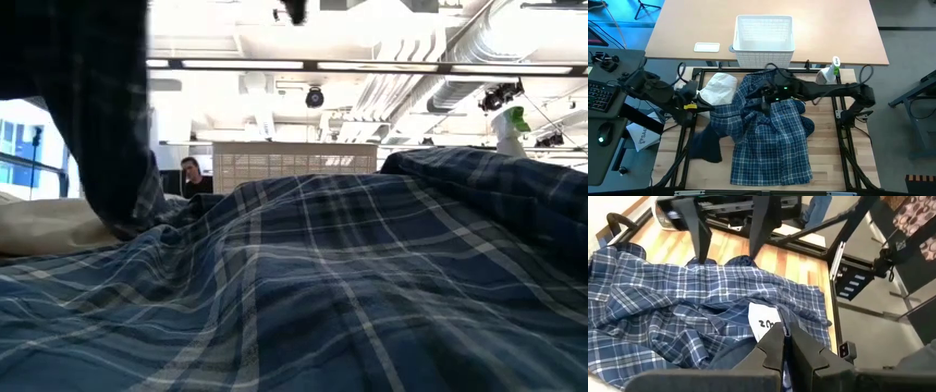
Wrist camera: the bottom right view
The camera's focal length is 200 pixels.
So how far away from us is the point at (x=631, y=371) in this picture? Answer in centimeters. approximately 37.9 centimeters
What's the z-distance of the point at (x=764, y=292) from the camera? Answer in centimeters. approximately 52.4 centimeters
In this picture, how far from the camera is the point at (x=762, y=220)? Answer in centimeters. approximately 22.4 centimeters
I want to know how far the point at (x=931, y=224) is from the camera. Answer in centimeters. approximately 63.4 centimeters
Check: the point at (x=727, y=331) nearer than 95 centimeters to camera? yes
